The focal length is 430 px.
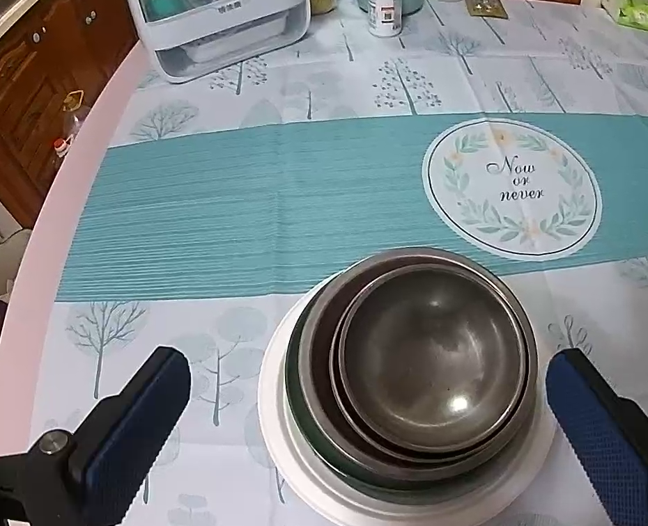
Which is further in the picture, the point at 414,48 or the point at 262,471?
the point at 414,48

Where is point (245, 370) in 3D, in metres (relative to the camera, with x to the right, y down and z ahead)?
(-0.064, 0.088, 0.338)

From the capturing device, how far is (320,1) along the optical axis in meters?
0.633

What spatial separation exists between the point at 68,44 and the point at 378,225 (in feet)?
5.680

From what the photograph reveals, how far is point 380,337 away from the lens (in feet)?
0.808

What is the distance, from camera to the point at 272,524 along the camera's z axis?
270 mm

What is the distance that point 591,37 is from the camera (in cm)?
58.1

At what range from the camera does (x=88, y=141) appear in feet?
1.722

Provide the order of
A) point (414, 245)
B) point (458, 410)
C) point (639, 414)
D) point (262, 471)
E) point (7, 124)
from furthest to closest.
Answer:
point (7, 124), point (414, 245), point (262, 471), point (458, 410), point (639, 414)

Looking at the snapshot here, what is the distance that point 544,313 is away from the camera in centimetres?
33.5

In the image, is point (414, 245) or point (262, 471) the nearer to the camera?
point (262, 471)

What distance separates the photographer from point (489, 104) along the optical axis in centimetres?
48.8

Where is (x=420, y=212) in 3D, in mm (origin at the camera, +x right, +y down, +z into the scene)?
(93, -49, 406)

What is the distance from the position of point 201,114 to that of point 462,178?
339 millimetres

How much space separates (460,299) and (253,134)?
34.0 centimetres

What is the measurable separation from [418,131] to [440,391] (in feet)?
1.076

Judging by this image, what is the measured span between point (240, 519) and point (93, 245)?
12.50 inches

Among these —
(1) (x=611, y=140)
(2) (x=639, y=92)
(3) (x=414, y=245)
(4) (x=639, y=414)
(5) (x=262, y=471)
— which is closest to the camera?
(4) (x=639, y=414)

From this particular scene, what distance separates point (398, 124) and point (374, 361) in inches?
12.79

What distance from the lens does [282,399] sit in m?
0.322

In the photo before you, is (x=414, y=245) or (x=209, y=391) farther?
(x=414, y=245)

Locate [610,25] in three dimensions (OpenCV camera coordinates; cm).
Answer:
(56.4, -46.8, 61.2)

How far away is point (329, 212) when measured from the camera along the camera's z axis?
41.6 centimetres
